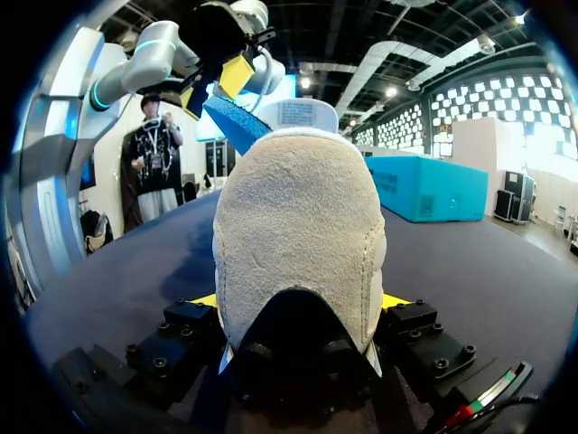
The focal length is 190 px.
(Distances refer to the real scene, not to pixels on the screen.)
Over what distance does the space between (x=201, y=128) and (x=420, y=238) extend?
6.780 feet

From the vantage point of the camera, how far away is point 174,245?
25.6 cm

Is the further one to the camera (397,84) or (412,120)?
(412,120)

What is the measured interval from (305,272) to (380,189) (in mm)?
517

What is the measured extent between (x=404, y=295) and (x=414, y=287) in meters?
0.020

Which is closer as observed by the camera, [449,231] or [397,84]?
[449,231]

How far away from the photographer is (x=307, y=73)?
418.0cm

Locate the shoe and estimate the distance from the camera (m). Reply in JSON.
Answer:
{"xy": [298, 218], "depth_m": 0.062}

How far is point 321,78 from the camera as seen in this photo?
447.2 cm

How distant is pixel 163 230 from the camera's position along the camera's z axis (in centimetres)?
32.5

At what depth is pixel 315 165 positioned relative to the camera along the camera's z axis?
6.2cm

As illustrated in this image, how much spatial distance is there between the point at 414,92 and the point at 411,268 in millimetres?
6660

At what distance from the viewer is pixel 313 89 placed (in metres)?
5.071

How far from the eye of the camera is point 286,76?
1.458 m

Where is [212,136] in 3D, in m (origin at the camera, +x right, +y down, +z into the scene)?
(-0.902, -0.864, 1.638)

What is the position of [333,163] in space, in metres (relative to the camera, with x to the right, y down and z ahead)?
(0.011, -0.020, 0.063)

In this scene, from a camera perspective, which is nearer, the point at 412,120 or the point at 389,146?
the point at 412,120

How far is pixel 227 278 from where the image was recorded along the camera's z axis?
2.47 inches
